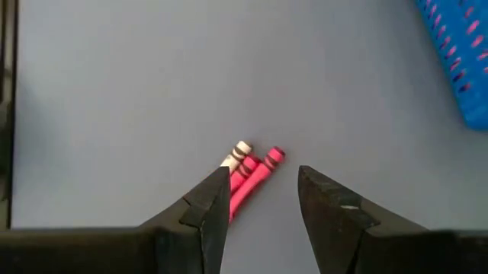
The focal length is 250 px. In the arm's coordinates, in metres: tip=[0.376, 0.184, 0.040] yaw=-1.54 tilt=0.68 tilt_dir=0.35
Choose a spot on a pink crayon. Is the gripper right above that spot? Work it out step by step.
Pink crayon: pixel (275, 157)
Spot straight below the gripper: (277, 185)
Offset right in the picture ≈ 0.000 m
Offset up in the picture ≈ 0.016 m
Picture right, in the arm's axes = (cos(yaw), sin(yaw)) = (cos(-1.54), sin(-1.54)) = (0.031, -1.000)
Picture up, in the arm's axes = (-sin(yaw), cos(yaw)) = (1.000, 0.031)
Move = offset right · picture right + offset up · picture up = 0.000 · (0.031, -1.000) + 0.016 · (1.000, 0.031) = (0.016, 0.000) m
New position = tip + move = (0.376, 0.184) + (0.016, 0.000) = (0.392, 0.184) m
Length of the move = √(0.016² + 0.000²) = 0.016 m
Lined up (within 0.02 m)? 0.016 < 0.02, so yes
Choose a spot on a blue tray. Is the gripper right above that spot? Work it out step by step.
Blue tray: pixel (454, 17)
Spot straight below the gripper: (277, 185)
Offset right in the picture ≈ 0.096 m
Offset up in the picture ≈ 0.080 m
Picture right, in the arm's axes = (cos(yaw), sin(yaw)) = (cos(-1.54), sin(-1.54)) = (0.031, -1.000)
Picture up, in the arm's axes = (-sin(yaw), cos(yaw)) = (1.000, 0.031)
Move = offset right · picture right + offset up · picture up = 0.096 · (0.031, -1.000) + 0.080 · (1.000, 0.031) = (0.083, -0.094) m
New position = tip + move = (0.376, 0.184) + (0.083, -0.094) = (0.459, 0.090) m
Length of the move = √(0.083² + (-0.094)²) = 0.125 m
Lined up (within 0.02 m)? 0.125 ≥ 0.02, so no
